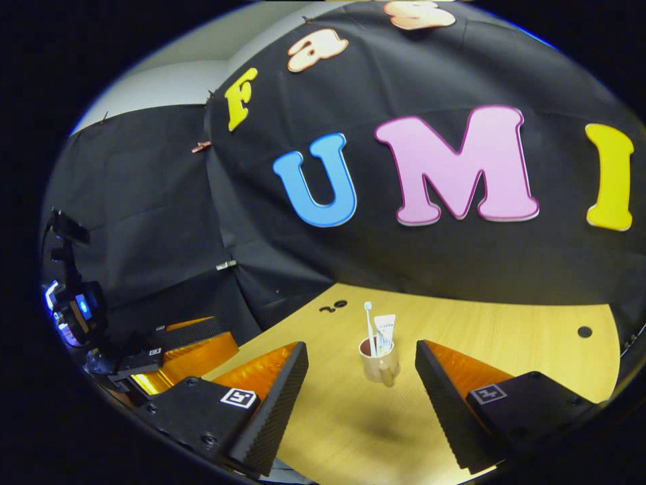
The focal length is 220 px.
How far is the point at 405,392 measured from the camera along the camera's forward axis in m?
0.325

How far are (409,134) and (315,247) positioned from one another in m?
0.597

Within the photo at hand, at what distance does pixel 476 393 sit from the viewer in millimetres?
50

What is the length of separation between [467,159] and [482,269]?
338 mm

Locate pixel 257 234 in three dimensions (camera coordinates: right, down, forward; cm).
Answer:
(-32.5, -4.4, 103.4)

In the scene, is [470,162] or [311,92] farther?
[311,92]

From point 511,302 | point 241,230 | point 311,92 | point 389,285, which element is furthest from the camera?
point 241,230

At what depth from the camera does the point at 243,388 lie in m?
0.078

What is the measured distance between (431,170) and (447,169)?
39mm

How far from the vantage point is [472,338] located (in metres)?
0.403

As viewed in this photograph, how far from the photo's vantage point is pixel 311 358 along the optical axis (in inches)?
21.20

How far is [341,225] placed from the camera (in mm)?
720

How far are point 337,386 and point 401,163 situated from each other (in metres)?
0.639

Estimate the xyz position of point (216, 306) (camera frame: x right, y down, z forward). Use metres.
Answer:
(-0.548, 0.353, 0.950)

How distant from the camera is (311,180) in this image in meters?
0.692

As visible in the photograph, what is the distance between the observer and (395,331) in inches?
21.95

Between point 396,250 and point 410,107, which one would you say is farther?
point 396,250
